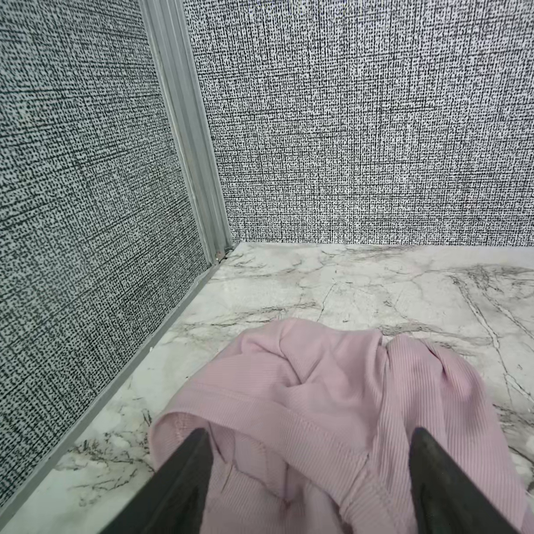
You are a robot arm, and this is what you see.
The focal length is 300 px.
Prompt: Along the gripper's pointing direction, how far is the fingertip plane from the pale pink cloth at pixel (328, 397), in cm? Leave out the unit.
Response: 7.9

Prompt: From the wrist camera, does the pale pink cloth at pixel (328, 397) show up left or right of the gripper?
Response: right

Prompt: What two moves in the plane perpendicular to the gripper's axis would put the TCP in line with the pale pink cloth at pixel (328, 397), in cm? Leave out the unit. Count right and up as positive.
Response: (1.7, -6.7)

